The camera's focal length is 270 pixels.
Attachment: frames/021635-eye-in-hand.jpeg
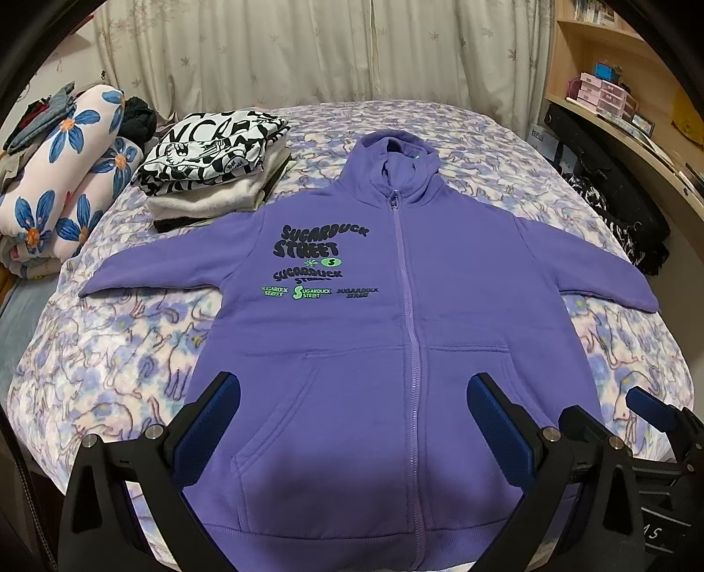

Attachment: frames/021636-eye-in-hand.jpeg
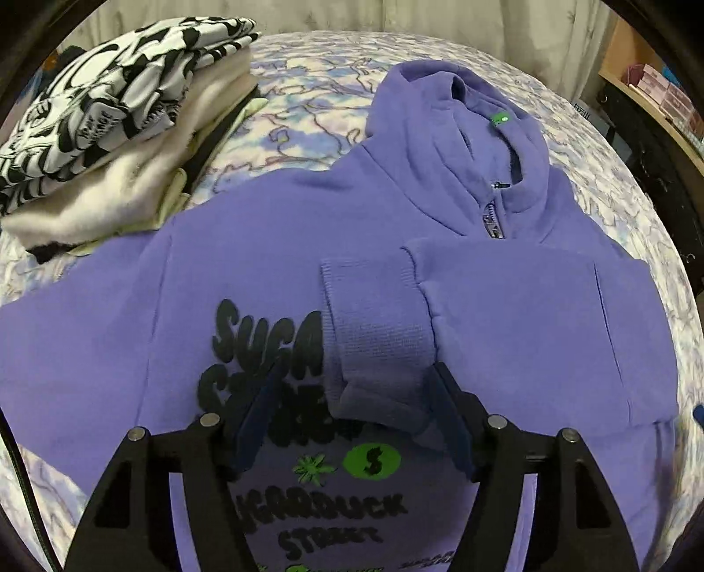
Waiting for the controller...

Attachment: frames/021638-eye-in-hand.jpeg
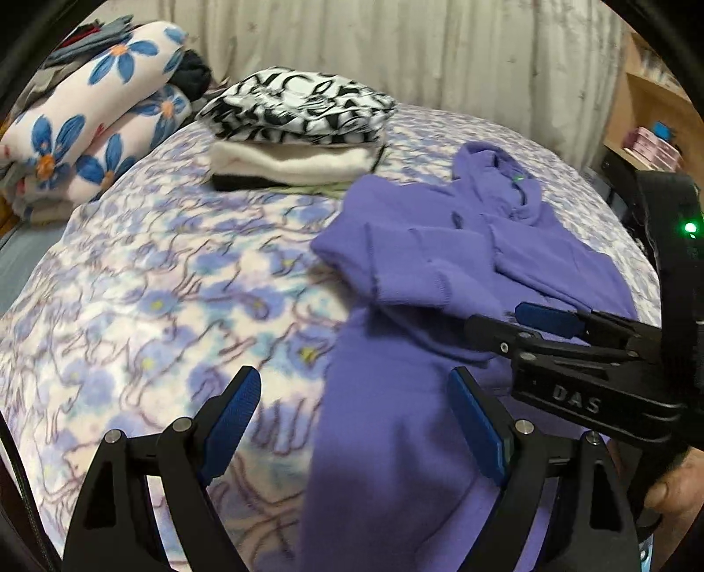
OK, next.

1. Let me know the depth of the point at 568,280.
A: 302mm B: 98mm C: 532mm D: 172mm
A
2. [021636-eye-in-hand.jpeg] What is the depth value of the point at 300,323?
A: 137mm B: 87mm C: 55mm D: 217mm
A
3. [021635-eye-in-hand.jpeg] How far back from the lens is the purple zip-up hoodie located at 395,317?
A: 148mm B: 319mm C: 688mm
B
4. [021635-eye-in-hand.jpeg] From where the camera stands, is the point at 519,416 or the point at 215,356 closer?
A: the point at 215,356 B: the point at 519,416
B
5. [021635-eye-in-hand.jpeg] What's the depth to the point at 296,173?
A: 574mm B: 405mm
A
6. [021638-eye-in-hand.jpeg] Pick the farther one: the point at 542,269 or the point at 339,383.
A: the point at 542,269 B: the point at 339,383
A
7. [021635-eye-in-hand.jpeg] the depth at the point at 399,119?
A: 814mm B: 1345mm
A
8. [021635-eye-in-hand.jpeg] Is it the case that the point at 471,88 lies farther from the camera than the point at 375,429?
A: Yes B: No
A
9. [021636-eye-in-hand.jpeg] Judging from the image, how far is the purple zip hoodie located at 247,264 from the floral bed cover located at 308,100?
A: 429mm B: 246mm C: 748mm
B
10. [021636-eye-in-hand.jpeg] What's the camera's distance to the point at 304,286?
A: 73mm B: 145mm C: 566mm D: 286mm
B
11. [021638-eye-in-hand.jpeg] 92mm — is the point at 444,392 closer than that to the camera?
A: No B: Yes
A
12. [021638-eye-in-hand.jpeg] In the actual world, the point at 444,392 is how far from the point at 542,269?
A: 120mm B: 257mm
B
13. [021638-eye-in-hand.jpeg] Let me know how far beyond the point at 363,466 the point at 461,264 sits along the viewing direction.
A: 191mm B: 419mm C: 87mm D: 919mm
C
